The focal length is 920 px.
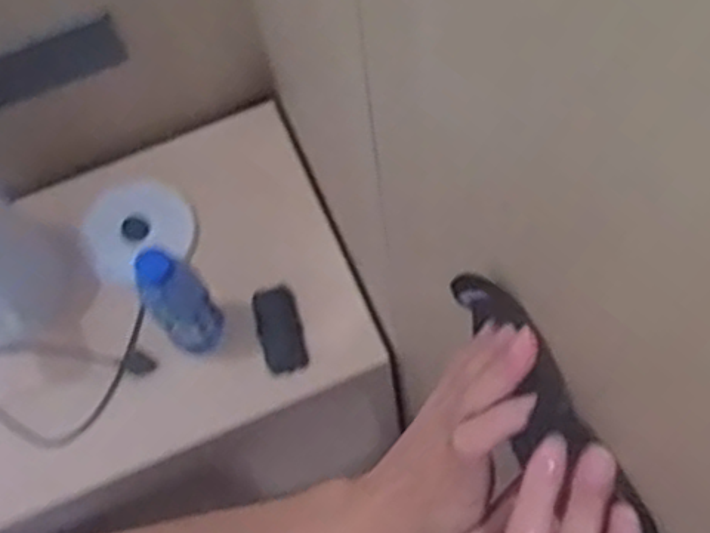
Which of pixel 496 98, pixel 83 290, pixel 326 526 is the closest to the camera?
pixel 326 526

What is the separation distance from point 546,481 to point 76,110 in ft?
2.77

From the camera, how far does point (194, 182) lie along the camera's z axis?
44.99 inches

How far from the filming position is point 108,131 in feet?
3.64

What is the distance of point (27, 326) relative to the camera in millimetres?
1049

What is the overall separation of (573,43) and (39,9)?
53.6cm

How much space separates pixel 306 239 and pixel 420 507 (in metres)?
0.65

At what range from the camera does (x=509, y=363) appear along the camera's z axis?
38.6cm

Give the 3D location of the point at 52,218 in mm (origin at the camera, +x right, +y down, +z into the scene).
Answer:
(-371, -59, 1147)

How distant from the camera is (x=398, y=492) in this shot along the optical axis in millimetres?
457

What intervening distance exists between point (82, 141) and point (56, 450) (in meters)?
0.36

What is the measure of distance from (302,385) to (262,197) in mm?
238

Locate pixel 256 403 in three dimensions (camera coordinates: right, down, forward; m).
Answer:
(-0.108, 0.151, 1.020)

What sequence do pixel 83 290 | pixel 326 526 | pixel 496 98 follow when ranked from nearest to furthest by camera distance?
pixel 326 526, pixel 496 98, pixel 83 290

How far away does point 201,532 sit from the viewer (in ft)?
1.55

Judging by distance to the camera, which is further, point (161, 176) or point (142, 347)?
point (161, 176)

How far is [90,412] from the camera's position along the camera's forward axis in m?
1.02

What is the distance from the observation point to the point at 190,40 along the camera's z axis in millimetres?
1067

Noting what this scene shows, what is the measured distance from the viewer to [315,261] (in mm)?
1057

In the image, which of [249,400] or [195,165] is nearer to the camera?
[249,400]

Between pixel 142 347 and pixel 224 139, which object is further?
pixel 224 139

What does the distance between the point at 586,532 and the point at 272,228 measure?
0.78 m

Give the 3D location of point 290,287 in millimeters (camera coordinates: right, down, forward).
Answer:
(-73, 25, 1055)
